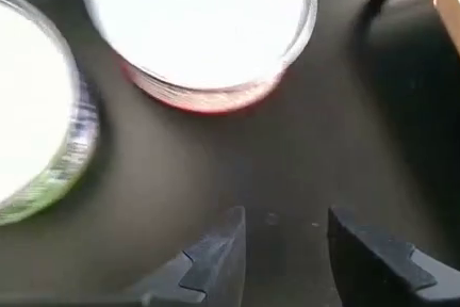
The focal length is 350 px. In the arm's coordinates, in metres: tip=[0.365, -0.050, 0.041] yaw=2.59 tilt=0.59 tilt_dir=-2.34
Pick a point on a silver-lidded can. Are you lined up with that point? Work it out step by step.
Silver-lidded can: pixel (4, 118)
Where the gripper would land: (267, 225)
Error right in the picture ≈ -0.095 m
Error up in the picture ≈ 0.034 m
Picture right, in the arm's axes = (cos(yaw), sin(yaw)) = (cos(2.59), sin(2.59)) = (-0.852, 0.524)
Picture up, in the arm's axes = (-sin(yaw), cos(yaw)) = (-0.524, -0.852)
Move = error right × picture right + error up × picture up = -0.095 × (-0.852, 0.524) + 0.034 × (-0.524, -0.852) = (0.063, -0.079) m
Goal = tip + move = (0.365, -0.050) + (0.063, -0.079) = (0.428, -0.129) m
Distance to move = √(0.063² + (-0.079)²) = 0.101 m
Lined up (within 0.02 m)? 0.101 ≥ 0.02, so no
